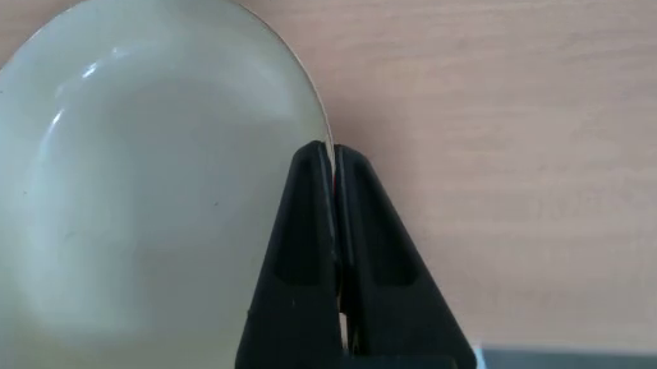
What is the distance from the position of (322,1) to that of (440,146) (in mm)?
82

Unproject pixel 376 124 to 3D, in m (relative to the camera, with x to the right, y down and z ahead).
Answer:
(0.020, -0.025, 0.177)

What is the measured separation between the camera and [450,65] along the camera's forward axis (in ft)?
0.581

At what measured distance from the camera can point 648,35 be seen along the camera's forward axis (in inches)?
6.80

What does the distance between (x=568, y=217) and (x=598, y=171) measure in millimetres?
21

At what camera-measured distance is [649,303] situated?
0.163m

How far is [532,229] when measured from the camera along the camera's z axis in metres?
0.168

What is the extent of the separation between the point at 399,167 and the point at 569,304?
80 mm

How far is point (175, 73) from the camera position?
166mm

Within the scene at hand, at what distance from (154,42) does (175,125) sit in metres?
0.035

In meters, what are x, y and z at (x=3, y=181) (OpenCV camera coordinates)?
(-0.136, -0.001, 0.164)

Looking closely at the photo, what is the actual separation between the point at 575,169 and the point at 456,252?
56mm

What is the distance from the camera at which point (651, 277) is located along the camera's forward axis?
164 mm

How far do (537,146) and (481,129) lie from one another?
0.022 meters

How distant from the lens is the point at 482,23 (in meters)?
0.178

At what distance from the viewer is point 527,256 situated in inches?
6.56

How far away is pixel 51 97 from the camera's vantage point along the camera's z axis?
170 millimetres

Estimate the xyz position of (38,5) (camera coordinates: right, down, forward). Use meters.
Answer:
(-0.150, -0.093, 0.202)
